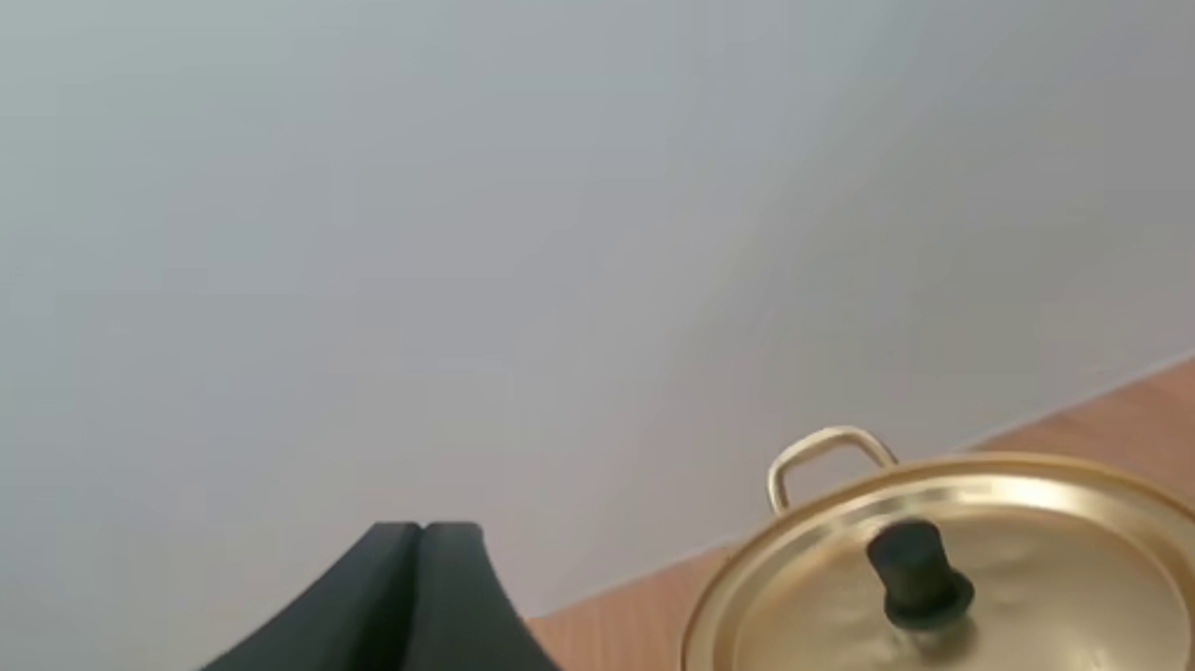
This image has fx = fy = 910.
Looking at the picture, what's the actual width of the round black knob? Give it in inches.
0.8 inches
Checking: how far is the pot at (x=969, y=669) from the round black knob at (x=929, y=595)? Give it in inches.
1.0 inches
